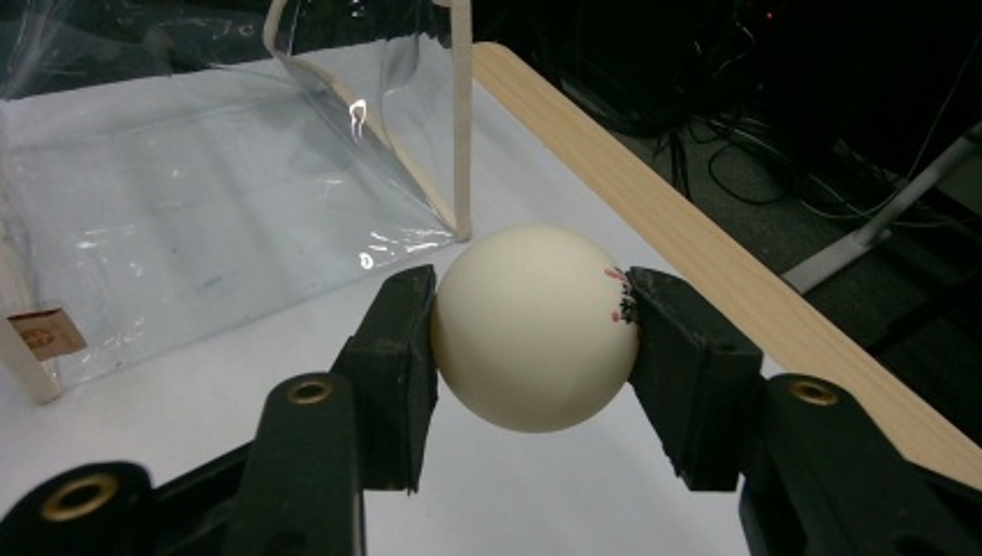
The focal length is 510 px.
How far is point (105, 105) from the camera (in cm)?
37.9
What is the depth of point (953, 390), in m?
1.160
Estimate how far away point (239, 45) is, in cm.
40.1
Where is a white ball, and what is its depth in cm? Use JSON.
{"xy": [533, 330], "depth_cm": 8.3}
